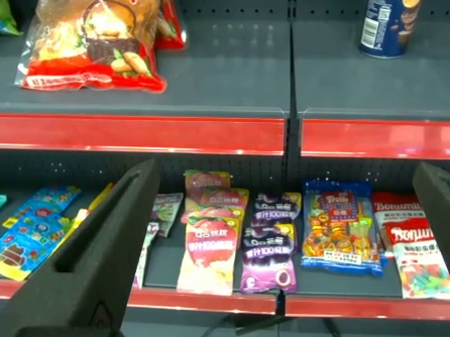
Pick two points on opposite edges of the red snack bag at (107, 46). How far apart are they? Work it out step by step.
Real span ~ 15.4 cm
Edges: (28, 46), (152, 46)
Span in the image = 152 - 28 = 124 px
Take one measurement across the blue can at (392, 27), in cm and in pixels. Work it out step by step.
Real span ~ 6.1 cm
Edges: (364, 22), (411, 31)
Span in the image = sqrt((411 - 364)**2 + (31 - 22)**2) = 48 px
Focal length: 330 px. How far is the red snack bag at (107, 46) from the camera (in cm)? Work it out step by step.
Distance = focal length * real span / span in the image = 330 * 15.4 / 124 = 41.0 cm
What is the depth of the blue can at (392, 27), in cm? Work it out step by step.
Distance = focal length * real span / span in the image = 330 * 6.1 / 48 = 41.9 cm
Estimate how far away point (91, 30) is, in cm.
37.7
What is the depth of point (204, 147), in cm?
36.3
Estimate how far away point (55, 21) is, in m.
0.392
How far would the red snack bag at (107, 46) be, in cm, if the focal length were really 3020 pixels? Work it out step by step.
Distance = focal length * real span / span in the image = 3020 * 15.4 / 124 = 375.1 cm
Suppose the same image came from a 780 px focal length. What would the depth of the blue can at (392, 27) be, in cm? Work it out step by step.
Distance = focal length * real span / span in the image = 780 * 6.1 / 48 = 99.1 cm
